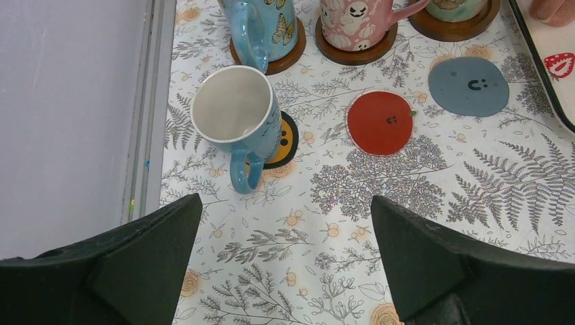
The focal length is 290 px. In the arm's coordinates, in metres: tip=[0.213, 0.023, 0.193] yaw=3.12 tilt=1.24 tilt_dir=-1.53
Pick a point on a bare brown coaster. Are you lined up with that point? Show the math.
Bare brown coaster: at (442, 30)
Where the gripper would land, going straight down: (316, 241)
Gap right in the picture ≈ 0.169 m
Gap up in the picture ≈ 0.257 m
Picture right, in the arm's axes = (cos(yaw), sin(yaw)) = (cos(3.12), sin(3.12)) = (-1.000, 0.022)
Picture up, in the arm's axes = (-sin(yaw), cos(yaw)) = (-0.022, -1.000)
Move = gap right × picture right + gap up × picture up = 0.169 × (-1.000, 0.022) + 0.257 × (-0.022, -1.000) = (-0.175, -0.253) m
Goal = tip + move = (0.213, 0.023) + (-0.175, -0.253) = (0.038, -0.230) m
Distance to move = √((-0.175)² + (-0.253)²) = 0.308 m
Lined up (within 0.02 m)? 0.308 ≥ 0.02, so no
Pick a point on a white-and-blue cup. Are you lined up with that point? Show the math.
White-and-blue cup: at (234, 112)
Where the gripper would land, going straight down: (316, 241)
Gap right in the picture ≈ -0.084 m
Gap up in the picture ≈ 0.137 m
Picture right, in the arm's axes = (cos(yaw), sin(yaw)) = (cos(3.12), sin(3.12)) = (-1.000, 0.022)
Picture up, in the arm's axes = (-sin(yaw), cos(yaw)) = (-0.022, -1.000)
Move = gap right × picture right + gap up × picture up = -0.084 × (-1.000, 0.022) + 0.137 × (-0.022, -1.000) = (0.081, -0.139) m
Goal = tip + move = (0.213, 0.023) + (0.081, -0.139) = (0.294, -0.116) m
Distance to move = √(0.081² + (-0.139)²) = 0.161 m
Lined up (within 0.02 m)? 0.161 ≥ 0.02, so no
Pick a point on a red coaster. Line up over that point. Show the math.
Red coaster: at (380, 113)
Where the gripper would land, going straight down: (316, 241)
Gap right in the picture ≈ 0.083 m
Gap up in the picture ≈ 0.151 m
Picture right, in the arm's axes = (cos(yaw), sin(yaw)) = (cos(3.12), sin(3.12)) = (-1.000, 0.022)
Picture up, in the arm's axes = (-sin(yaw), cos(yaw)) = (-0.022, -1.000)
Move = gap right × picture right + gap up × picture up = 0.083 × (-1.000, 0.022) + 0.151 × (-0.022, -1.000) = (-0.086, -0.149) m
Goal = tip + move = (0.213, 0.023) + (-0.086, -0.149) = (0.127, -0.126) m
Distance to move = √((-0.086)² + (-0.149)²) = 0.172 m
Already lined up (within 0.02 m)? 0.172 ≥ 0.02, so no
